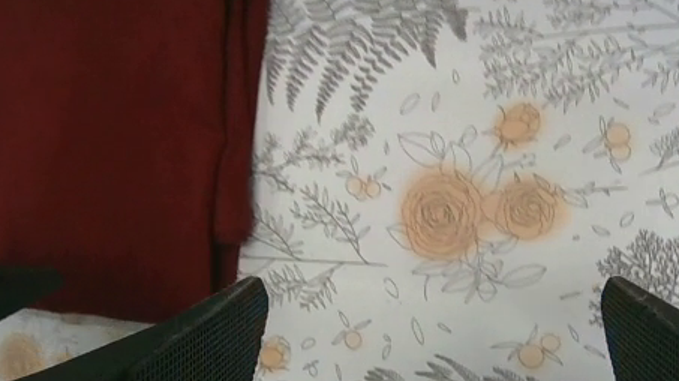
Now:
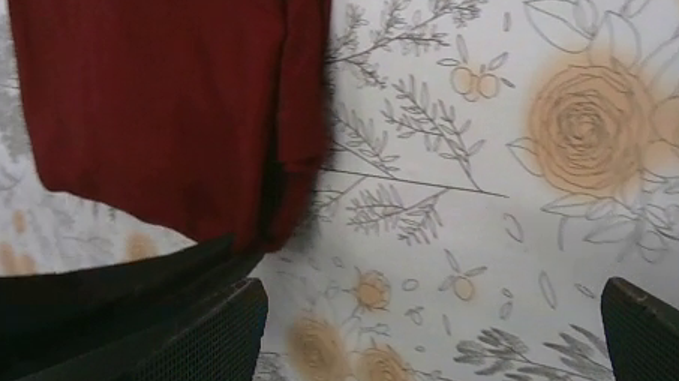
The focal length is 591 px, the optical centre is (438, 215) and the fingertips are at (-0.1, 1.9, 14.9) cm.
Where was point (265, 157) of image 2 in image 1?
[205, 232]
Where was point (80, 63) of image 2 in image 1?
[4, 168]
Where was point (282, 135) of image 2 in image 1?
[219, 215]
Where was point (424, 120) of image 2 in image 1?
[324, 214]
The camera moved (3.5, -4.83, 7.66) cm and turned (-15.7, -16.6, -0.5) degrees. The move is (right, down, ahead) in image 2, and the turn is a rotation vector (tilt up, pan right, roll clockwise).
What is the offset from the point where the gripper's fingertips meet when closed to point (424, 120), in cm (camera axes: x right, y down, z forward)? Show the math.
Same point in image 1: (324, 214)
Lens distortion: small
Without the rotation = (324, 214) rotated by (15.7, 16.6, 0.5) degrees = (498, 48)
Parallax in x = 498 − 424 = 74 px
Pixels from centre = 498 − 438 = 60 px
Depth = (focal length × move right − pixels from centre × move ahead) / parallax = (591 × 3.5 − 60 × 7.66) / 74 = (2068.5 − 459.6) / 74 = 1608.9 / 74 = 21.7 cm
Right of the camera = (x − centre x) × depth / focal length = (424 − 438) × 21.7 / 591 = -0.5 cm
Down from the camera = (y − centre y) × depth / focal length = (120 − 215) × 21.7 / 591 = -3.5 cm
From the fingertips = (right, down, depth) − fingertips = (-0.5, -3.5, 21.7) − (-0.1, 1.9, 14.9) = (-0.4, -5.4, 6.8) cm
Between the fingers? no
